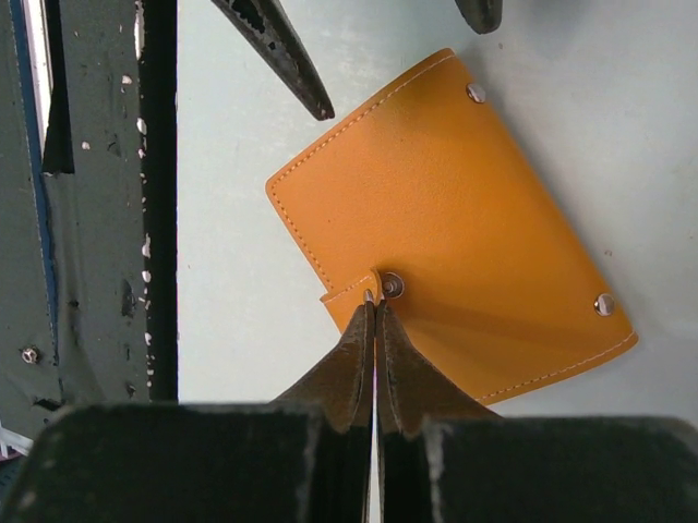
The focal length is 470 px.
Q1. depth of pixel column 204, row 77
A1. approx. 7.0 inches

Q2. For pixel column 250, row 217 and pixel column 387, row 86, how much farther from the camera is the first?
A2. approx. 2.0 inches

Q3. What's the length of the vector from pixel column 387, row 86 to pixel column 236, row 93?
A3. approx. 2.5 inches

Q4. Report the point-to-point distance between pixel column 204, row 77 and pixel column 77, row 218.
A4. approx. 3.8 inches

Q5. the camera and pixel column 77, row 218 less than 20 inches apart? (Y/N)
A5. Y

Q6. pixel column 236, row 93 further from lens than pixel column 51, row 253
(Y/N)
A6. N

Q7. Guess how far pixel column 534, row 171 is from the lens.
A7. approx. 5.5 inches

